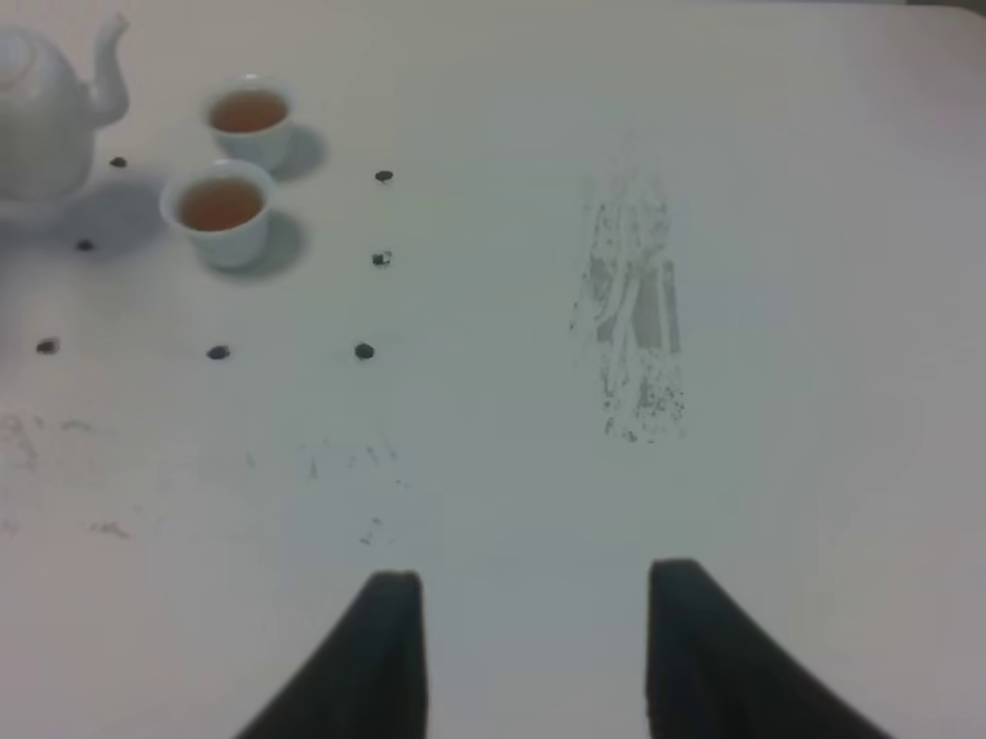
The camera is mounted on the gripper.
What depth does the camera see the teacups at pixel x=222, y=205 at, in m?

About 0.508 metres.

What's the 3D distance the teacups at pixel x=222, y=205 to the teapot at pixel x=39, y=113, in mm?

Around 96 millimetres.

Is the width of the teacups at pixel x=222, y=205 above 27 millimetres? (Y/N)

Y.

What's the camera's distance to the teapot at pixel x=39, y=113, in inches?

Roughly 17.7 inches.

